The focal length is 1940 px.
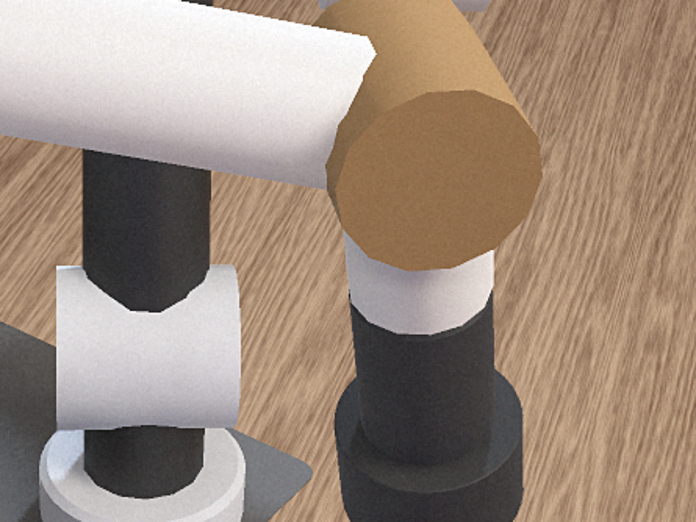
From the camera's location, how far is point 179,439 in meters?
1.011

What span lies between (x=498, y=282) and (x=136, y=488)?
1845mm

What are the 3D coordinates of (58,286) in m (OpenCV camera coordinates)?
(-0.145, 0.013, 0.975)

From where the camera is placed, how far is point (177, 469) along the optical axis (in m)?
1.021

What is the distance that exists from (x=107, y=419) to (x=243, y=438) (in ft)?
0.518

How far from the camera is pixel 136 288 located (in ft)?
3.178

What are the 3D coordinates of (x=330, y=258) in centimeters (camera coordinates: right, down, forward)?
(-2.5, -0.3, 285.0)

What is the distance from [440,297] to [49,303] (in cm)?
211.9

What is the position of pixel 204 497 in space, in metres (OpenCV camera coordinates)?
(-0.076, 0.125, 1.028)

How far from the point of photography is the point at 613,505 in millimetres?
2436

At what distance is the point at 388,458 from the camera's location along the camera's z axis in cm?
69.5

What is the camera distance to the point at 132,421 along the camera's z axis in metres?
0.986

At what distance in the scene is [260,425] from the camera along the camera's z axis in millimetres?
2514

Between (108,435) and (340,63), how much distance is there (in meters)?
0.466

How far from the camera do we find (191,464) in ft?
3.376

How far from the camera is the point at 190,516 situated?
3.332ft
